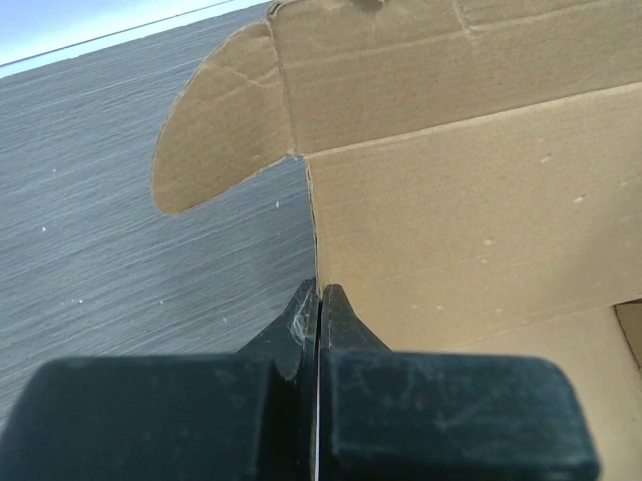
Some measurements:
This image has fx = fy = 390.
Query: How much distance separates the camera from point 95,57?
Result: approx. 14.7 inches
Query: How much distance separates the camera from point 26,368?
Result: approx. 12.2 inches
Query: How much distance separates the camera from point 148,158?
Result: approx. 14.0 inches
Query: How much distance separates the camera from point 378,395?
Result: approx. 1.3 inches
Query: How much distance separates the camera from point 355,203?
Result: approx. 6.6 inches
